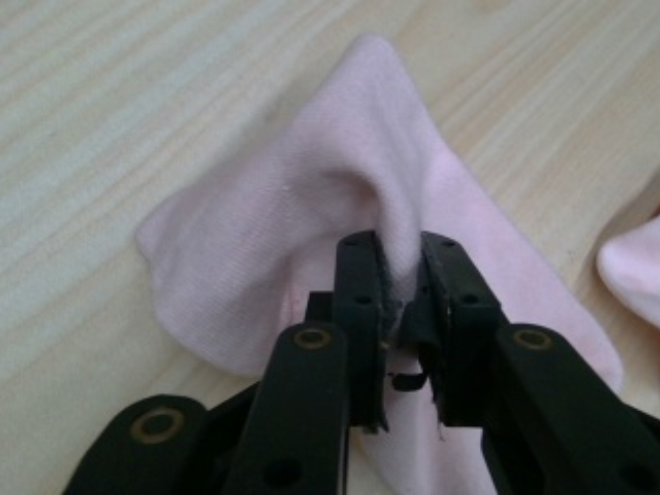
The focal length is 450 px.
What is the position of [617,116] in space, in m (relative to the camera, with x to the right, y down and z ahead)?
(0.104, -0.047, 0.154)

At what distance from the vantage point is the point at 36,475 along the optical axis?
110 millimetres

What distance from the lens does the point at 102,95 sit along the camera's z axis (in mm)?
125

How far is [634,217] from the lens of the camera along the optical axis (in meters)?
0.149

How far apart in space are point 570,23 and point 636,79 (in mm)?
33

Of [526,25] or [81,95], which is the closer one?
[81,95]

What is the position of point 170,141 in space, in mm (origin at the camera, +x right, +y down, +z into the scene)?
(-44, -29, 127)

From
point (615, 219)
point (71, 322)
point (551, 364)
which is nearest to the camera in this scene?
point (551, 364)

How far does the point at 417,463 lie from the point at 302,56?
11.7 centimetres

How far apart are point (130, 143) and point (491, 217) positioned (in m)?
0.099

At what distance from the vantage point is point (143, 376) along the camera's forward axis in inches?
4.59

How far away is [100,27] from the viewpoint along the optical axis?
5.04 inches

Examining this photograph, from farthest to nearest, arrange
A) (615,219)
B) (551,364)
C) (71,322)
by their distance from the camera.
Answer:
(615,219)
(71,322)
(551,364)

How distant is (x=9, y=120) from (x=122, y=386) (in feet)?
0.246

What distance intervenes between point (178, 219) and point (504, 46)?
0.123m

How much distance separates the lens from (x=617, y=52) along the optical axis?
0.159 meters

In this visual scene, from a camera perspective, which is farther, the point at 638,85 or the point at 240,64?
the point at 638,85

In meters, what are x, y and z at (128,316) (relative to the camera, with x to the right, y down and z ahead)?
(-0.051, 0.018, 0.118)

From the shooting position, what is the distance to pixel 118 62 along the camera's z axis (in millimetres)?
127

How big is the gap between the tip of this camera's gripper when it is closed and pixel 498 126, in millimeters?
70

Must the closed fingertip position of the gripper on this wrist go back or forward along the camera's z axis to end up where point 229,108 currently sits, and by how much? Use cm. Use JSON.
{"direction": "forward", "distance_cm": 1.8}

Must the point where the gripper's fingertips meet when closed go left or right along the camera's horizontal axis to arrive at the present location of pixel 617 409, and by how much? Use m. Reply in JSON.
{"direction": "right", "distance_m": 0.020}

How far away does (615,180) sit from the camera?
0.150 meters

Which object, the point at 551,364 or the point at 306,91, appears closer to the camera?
the point at 551,364

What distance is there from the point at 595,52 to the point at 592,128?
3.0 centimetres

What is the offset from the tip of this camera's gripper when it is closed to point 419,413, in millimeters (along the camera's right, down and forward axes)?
(4, 30, -14)

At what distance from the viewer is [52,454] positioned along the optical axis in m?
0.111
